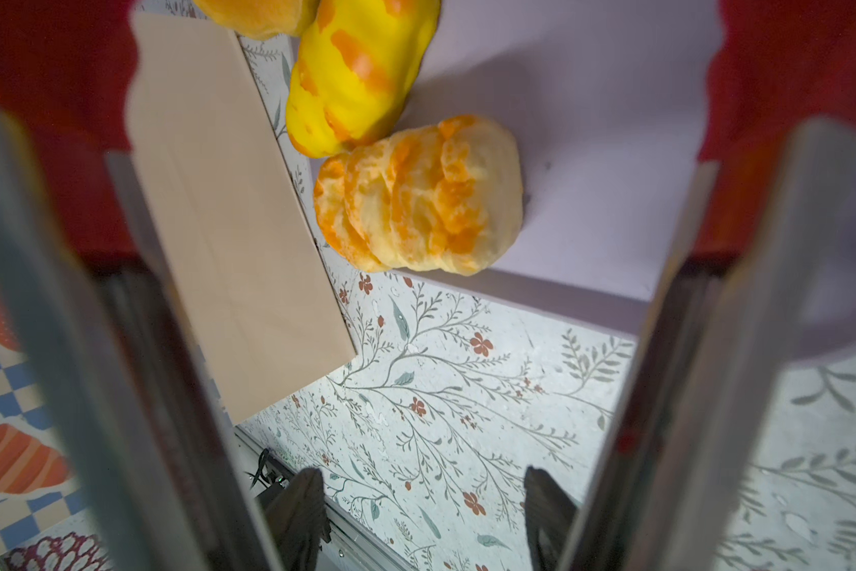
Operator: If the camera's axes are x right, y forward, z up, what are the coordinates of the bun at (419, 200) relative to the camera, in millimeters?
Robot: (-2, 133, 34)
